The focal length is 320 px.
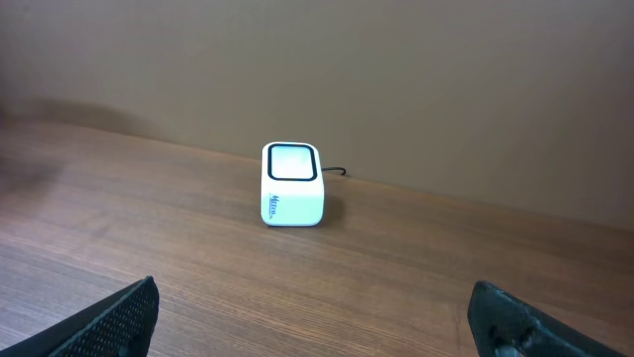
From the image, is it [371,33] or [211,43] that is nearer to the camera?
[371,33]

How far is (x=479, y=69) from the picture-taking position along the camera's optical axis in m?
0.512

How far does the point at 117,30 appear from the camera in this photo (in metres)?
0.657

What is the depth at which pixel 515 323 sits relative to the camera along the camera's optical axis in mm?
74

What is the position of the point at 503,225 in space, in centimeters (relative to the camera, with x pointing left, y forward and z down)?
(-30.6, 52.9, 7.7)

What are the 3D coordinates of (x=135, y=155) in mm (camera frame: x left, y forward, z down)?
(371, 652, -47)

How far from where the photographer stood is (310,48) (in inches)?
22.44

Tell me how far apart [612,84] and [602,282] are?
0.943 ft

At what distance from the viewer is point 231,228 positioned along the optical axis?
1.488ft

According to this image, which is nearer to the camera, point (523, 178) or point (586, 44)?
point (586, 44)

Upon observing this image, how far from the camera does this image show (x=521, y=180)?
0.567m

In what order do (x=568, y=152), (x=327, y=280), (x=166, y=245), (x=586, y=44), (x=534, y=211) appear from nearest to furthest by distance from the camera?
(x=327, y=280) < (x=166, y=245) < (x=586, y=44) < (x=568, y=152) < (x=534, y=211)

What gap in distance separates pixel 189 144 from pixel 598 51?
0.750 m

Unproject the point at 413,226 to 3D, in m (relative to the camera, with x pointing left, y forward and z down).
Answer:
(-0.151, 0.503, 0.074)

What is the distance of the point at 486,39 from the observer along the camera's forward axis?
493 millimetres

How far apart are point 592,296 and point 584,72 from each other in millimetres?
320

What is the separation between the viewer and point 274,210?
455 mm

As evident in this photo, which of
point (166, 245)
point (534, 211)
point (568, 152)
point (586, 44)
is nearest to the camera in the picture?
point (166, 245)

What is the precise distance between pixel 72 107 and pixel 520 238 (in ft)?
3.261

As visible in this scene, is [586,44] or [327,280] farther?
[586,44]

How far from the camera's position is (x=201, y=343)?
0.287 m

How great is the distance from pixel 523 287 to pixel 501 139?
25.9cm

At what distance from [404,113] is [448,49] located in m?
0.122
